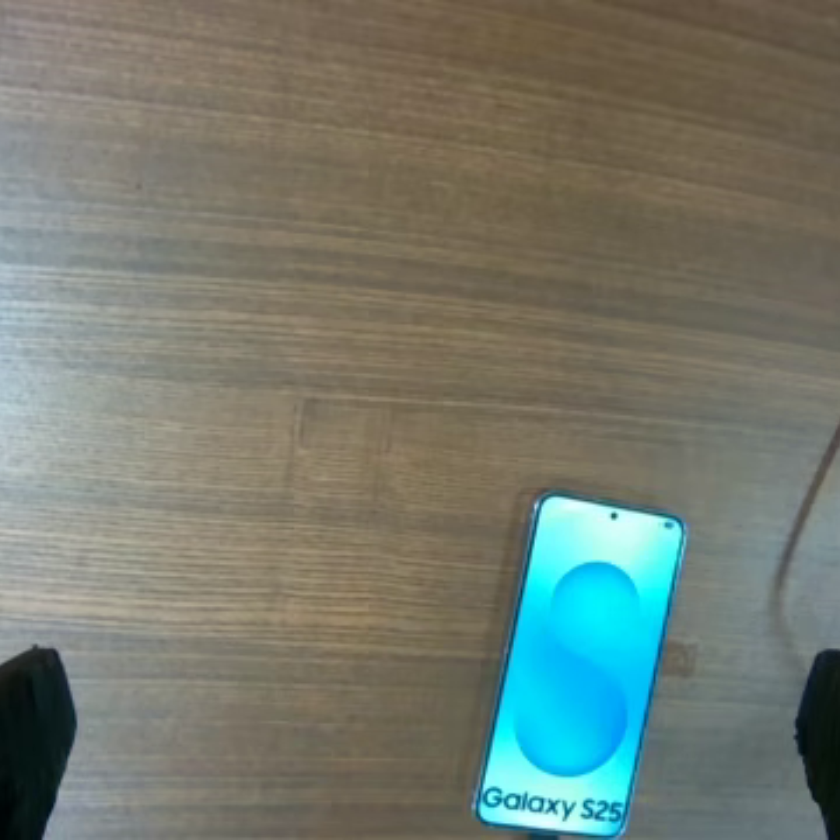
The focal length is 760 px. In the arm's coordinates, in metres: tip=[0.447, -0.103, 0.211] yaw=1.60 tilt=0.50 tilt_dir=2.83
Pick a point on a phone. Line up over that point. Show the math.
Phone: pixel (600, 544)
Going straight down, the gripper lands at: (344, 506)
Error right in the image ~ 0.110 m
Error up in the image ~ -0.016 m
Image right, in the arm's axes = (cos(yaw), sin(yaw)) = (cos(1.60), sin(1.60)) = (-0.029, 1.000)
Image up, in the arm's axes = (-sin(yaw), cos(yaw)) = (-1.000, -0.029)
Move = error right * image right + error up * image up = 0.110 * (-0.029, 1.000) + (-0.016) * (-1.000, -0.029) = (0.013, 0.110) m
New position = tip + move = (0.447, -0.103) + (0.013, 0.110) = (0.460, 0.007) m
Length of the move = sqrt(0.013**2 + 0.110**2) = 0.111 m
Lined up already (within 0.02 m)? 0.111 >= 0.02, so no
